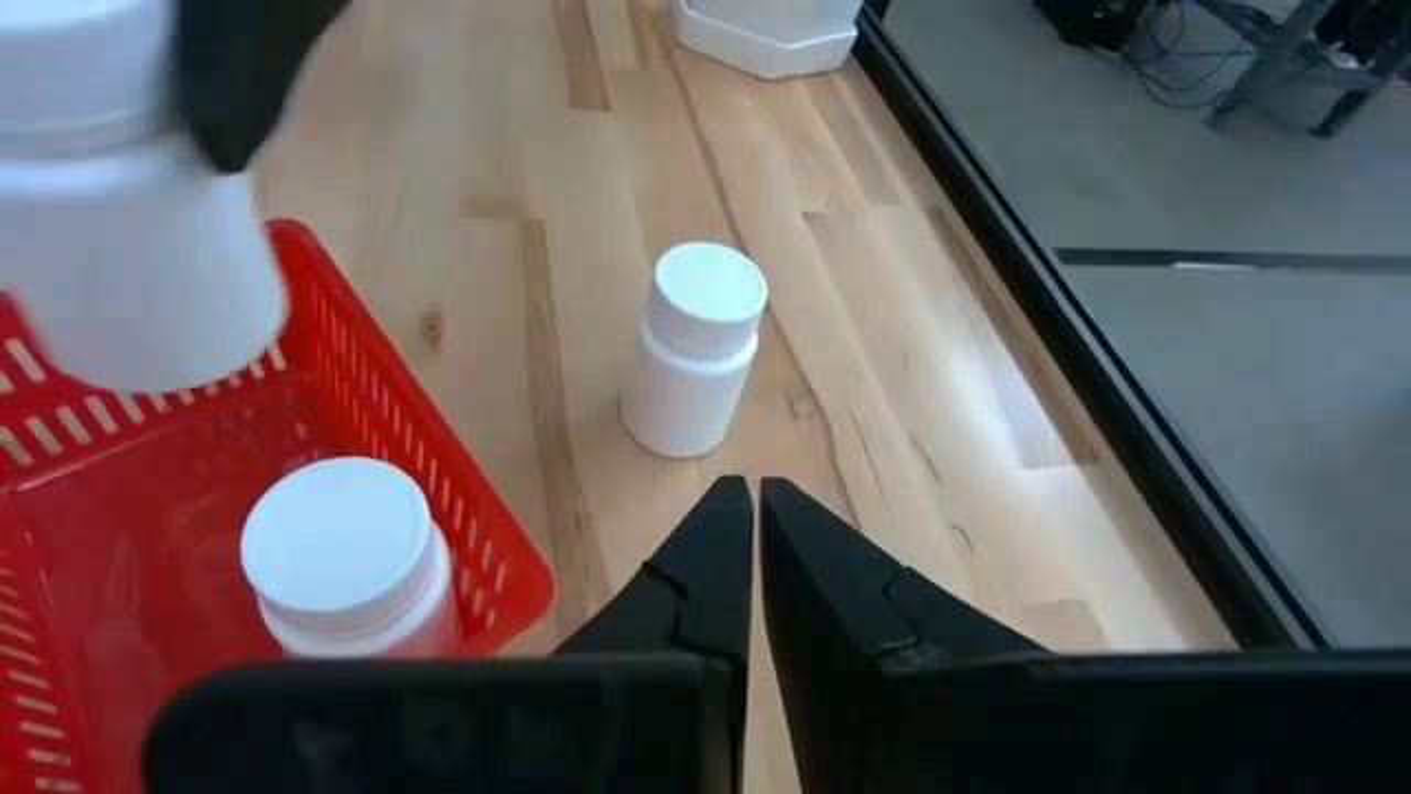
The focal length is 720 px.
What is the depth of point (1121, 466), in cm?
30.2
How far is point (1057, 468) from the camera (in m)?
0.29
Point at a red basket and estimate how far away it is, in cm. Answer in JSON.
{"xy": [139, 473], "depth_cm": 21.7}
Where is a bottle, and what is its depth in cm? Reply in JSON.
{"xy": [697, 329], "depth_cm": 21.4}
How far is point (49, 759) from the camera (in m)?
0.16
